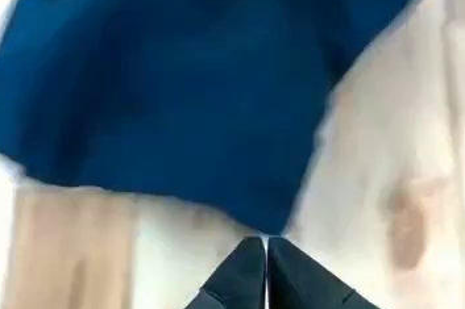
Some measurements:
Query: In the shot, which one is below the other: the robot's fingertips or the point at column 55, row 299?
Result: The point at column 55, row 299.
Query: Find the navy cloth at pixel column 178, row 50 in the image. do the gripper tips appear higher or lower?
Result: Lower.
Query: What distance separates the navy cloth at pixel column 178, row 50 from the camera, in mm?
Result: About 153 millimetres.
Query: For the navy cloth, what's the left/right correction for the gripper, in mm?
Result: Left by 29 millimetres.
